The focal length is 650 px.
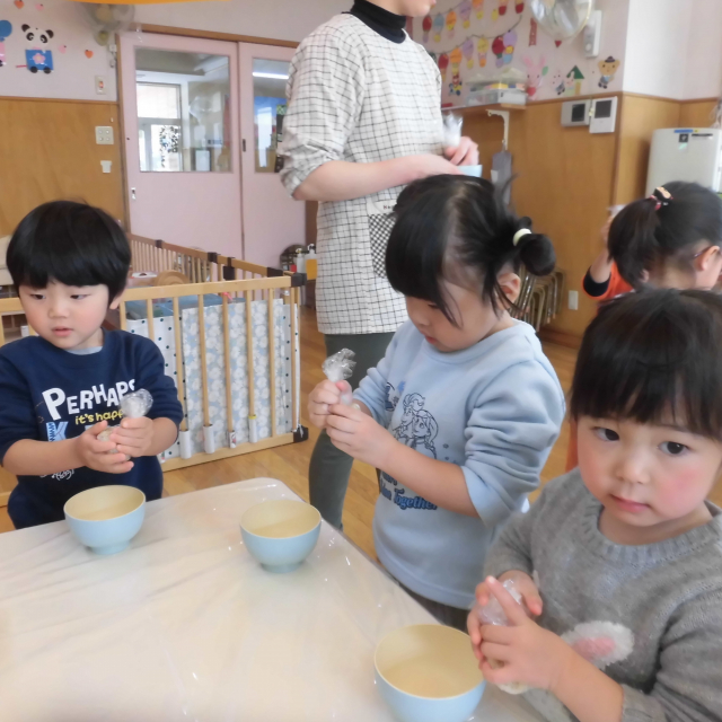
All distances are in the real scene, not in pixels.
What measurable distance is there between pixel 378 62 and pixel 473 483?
0.88m

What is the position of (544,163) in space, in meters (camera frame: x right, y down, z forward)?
(1.18, -1.28, 4.18)

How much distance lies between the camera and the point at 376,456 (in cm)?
86

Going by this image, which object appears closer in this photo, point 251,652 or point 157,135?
point 251,652

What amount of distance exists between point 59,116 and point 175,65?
0.91 meters

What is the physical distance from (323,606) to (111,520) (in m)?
0.29

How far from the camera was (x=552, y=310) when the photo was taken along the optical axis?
4.20 metres

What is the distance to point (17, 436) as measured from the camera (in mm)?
1085

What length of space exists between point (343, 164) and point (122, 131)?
12.8ft

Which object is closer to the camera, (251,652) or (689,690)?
(689,690)

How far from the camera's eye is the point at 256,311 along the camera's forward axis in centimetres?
254

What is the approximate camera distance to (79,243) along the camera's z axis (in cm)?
106

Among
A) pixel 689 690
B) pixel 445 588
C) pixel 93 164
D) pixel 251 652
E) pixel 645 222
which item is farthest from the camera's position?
pixel 93 164

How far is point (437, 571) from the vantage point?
0.95 m

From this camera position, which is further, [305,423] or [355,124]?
[305,423]

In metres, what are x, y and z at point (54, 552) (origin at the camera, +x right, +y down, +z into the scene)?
(-0.40, 0.25, 0.84)

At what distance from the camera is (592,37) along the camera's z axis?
372cm

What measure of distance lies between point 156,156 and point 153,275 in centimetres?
180

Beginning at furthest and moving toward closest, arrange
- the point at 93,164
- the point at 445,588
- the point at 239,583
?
the point at 93,164 > the point at 445,588 > the point at 239,583

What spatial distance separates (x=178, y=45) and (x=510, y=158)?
8.16 feet

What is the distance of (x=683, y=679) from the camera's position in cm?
54

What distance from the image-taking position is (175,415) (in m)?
1.18

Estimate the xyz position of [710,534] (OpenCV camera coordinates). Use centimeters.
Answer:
(32, 16, 59)
